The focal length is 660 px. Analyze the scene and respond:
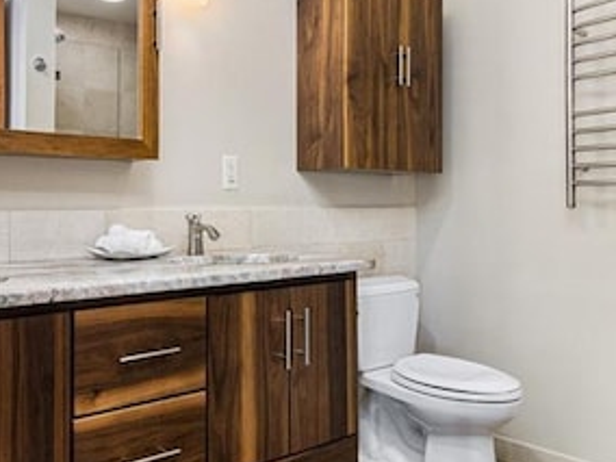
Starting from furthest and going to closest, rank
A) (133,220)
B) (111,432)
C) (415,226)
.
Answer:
(415,226) > (133,220) > (111,432)

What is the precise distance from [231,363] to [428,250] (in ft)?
5.29

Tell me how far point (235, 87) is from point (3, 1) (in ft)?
3.01

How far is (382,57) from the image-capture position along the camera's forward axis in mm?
2609

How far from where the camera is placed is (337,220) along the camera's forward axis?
2.77 metres

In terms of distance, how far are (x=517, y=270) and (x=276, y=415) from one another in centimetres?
140

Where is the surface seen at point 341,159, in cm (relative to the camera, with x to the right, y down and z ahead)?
(12, -27, 250)

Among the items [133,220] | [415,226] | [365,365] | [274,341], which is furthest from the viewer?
[415,226]

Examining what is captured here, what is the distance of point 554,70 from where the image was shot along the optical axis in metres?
2.65

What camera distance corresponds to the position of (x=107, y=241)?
1.91 m

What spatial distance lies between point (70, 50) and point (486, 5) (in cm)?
180

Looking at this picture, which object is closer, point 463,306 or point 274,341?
point 274,341

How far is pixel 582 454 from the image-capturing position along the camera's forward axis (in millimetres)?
2631

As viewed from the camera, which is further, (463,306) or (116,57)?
(463,306)

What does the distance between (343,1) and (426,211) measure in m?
1.06

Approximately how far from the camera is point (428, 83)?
9.26 feet

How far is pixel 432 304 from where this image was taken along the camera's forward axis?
3056mm

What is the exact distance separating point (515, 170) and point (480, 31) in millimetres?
617

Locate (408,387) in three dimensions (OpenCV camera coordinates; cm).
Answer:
(34, 54, 239)

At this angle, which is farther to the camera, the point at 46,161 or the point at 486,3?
the point at 486,3

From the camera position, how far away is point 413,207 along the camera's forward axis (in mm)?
3112

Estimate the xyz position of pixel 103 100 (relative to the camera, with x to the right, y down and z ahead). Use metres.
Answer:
(-0.63, -0.40, 1.93)

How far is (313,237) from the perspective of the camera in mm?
2679
